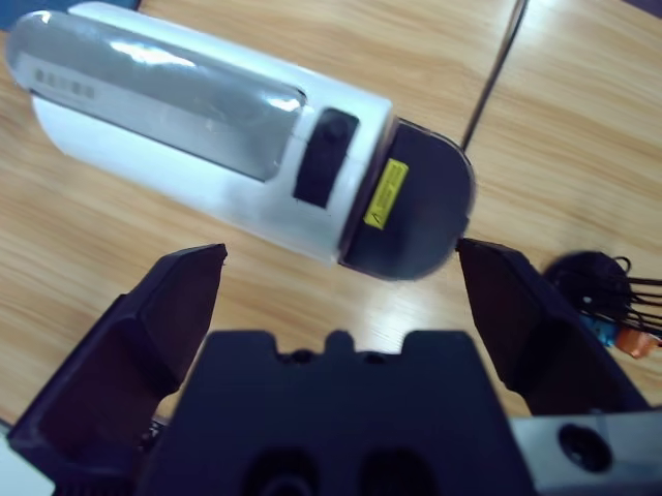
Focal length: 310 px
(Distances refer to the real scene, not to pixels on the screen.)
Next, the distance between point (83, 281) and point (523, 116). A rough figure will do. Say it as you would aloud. Twenty-three inches
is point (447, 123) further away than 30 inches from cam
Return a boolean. False
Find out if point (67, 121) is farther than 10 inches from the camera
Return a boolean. False
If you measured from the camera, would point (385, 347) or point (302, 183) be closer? Point (302, 183)
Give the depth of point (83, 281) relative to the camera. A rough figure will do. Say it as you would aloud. Fifteen inches
